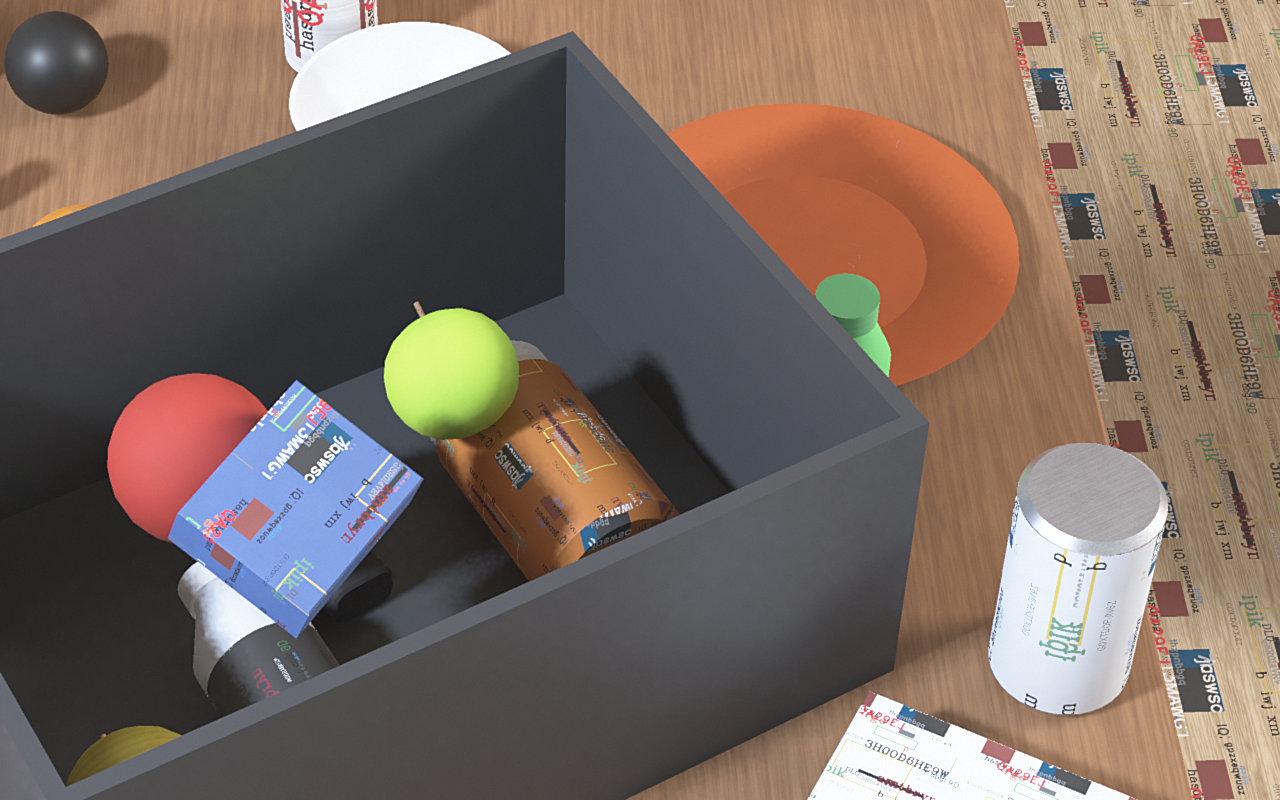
Farther one, the ball at (56, 62) or the box at (294, 508)?
A: the ball
B: the box
A
How distant is the surface at (450, 231) from the can at (1076, 577)?
A: 0.10 m
B: 0.19 m
C: 0.71 m
D: 0.37 m
D
Estimate the real-world distance between the jar at (553, 474) and the box at (294, 508).
A: 0.27 m
B: 0.16 m
B
Can you tell how far the jar at (553, 474) is from the camera?
A: 2.86 m
B: 1.32 m
C: 1.94 m
D: 0.90 m
B
how far away is the surface at (58, 741) from the camera in this shot
A: 1.30 m
B: 2.07 m
C: 0.51 m
D: 0.82 m
A
i need the depth for the can at (1076, 577)
A: 1.25 m
B: 1.78 m
A
farther from camera: the surface at (445, 611) or the surface at (762, 85)?
A: the surface at (445, 611)
B: the surface at (762, 85)
B
